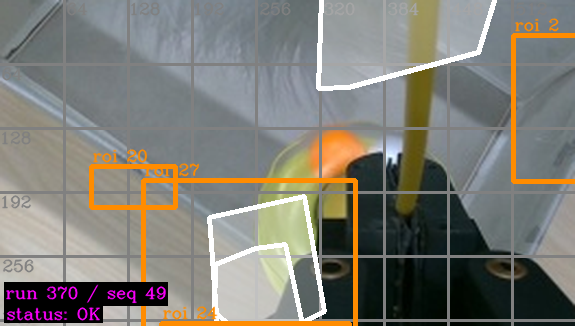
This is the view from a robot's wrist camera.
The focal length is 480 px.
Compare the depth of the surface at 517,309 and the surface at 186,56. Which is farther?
surface at 186,56

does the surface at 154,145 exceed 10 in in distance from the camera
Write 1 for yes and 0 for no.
1

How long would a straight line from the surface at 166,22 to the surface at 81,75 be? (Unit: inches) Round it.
4

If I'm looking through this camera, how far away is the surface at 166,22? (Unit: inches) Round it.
20

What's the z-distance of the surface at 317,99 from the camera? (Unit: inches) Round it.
19

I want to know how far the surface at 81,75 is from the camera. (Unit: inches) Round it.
19

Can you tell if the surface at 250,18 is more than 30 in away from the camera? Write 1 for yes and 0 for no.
0

